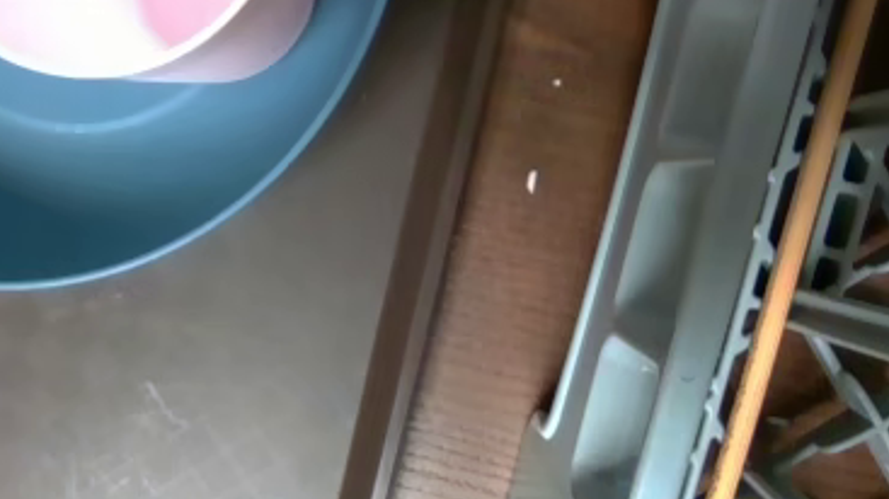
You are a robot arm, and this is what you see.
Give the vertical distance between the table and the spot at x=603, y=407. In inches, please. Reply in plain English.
Its height is 2.3 inches.
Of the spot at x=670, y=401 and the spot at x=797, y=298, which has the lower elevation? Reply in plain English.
The spot at x=797, y=298 is lower.
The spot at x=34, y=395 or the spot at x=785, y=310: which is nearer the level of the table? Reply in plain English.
The spot at x=34, y=395 is lower.
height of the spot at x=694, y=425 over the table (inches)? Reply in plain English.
Its height is 3.9 inches.
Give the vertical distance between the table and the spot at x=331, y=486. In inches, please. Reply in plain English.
Its height is 0.0 inches.
